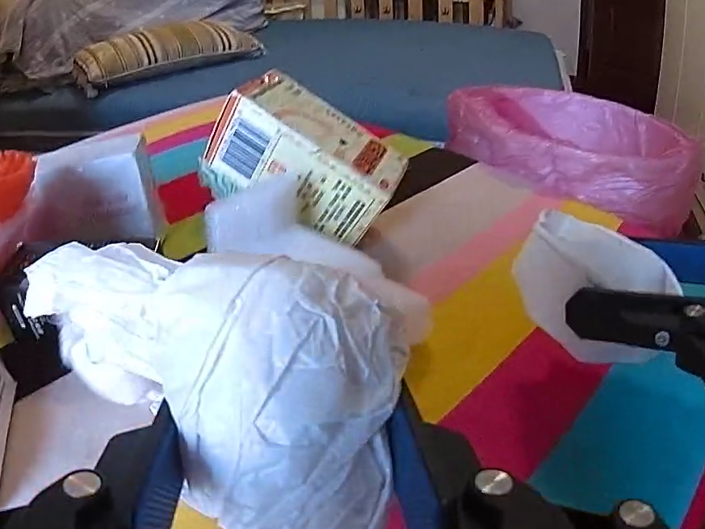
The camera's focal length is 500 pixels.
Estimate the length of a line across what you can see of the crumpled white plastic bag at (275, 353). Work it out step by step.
True span ~ 4.9 cm
Endpoints: (179, 432), (360, 284)
Span in the image = sqrt((360 - 179)**2 + (432 - 284)**2) = 234 px
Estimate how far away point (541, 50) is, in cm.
152.9
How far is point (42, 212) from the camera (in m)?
0.27
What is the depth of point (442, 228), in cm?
30.2
